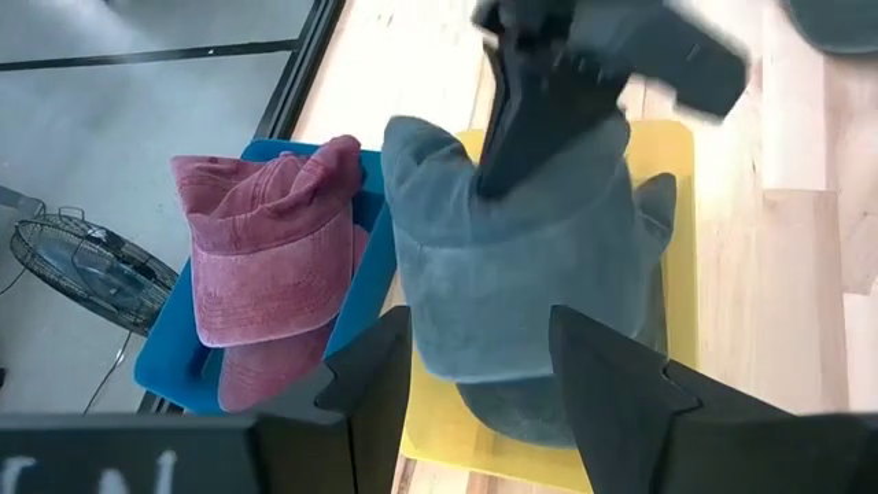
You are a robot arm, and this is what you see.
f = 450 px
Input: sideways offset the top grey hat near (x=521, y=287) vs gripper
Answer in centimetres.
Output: 3.5cm to the right
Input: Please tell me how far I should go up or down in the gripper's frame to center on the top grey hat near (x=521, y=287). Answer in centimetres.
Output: 5.1cm down
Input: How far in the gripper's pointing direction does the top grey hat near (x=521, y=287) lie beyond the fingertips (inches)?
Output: 5.4in
